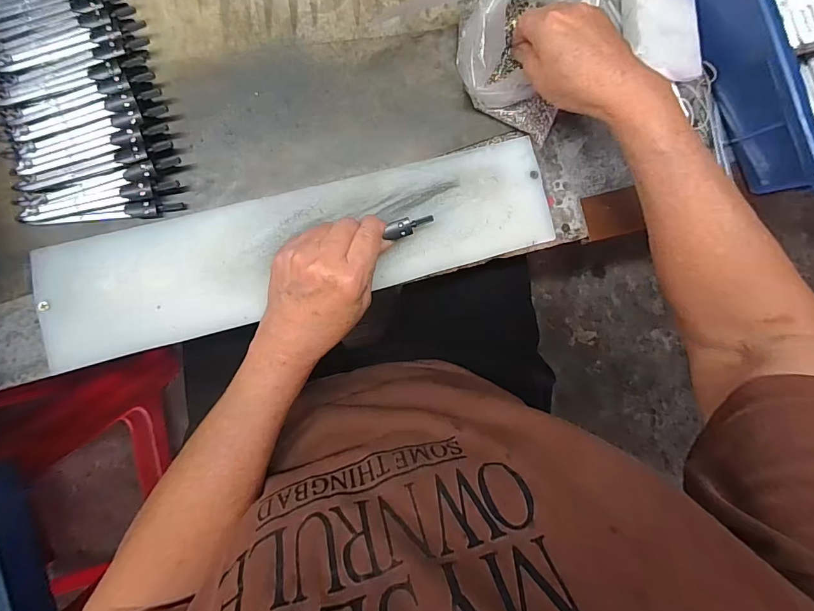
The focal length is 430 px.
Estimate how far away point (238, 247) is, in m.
0.337
